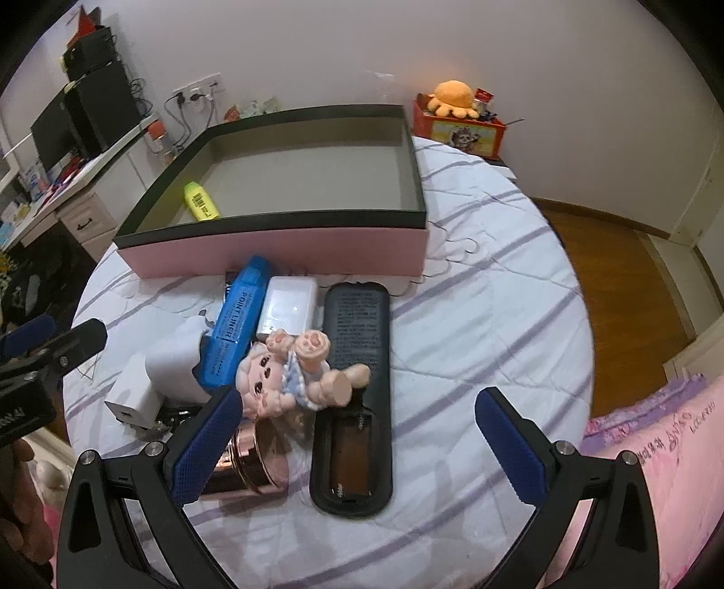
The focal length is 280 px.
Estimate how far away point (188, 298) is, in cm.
21.1
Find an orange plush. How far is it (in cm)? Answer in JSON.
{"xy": [457, 98], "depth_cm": 72.7}
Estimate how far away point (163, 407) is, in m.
0.154
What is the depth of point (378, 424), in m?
0.144
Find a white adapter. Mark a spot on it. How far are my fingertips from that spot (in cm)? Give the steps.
Where the fingertips would meet: pixel (359, 387), depth ≈ 12.9 cm
White adapter: pixel (290, 306), depth ≈ 18.3 cm
Forward = object depth − fingertip depth = 18.3 − 12.9 = 5.4 cm
Right of the fingertips ≈ -4.6 cm
Down from the fingertips ≈ -3.9 cm
Total distance = √(forward² + right² + down²) = √(5.4² + (-4.6)² + (-3.9)²) = 8.1 cm
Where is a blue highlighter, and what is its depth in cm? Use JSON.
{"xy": [238, 324], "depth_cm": 16.7}
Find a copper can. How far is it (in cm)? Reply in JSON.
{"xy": [254, 462], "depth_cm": 11.3}
